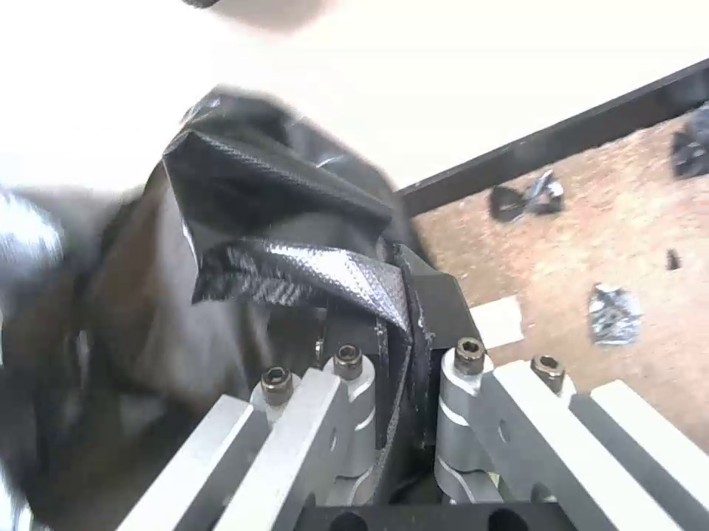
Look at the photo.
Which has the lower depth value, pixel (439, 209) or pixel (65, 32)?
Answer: Pixel (65, 32).
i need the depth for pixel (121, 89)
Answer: 452 mm.
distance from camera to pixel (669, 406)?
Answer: 388 mm.
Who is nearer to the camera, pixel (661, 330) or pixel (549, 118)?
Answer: Pixel (661, 330).
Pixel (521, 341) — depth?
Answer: 485 mm.
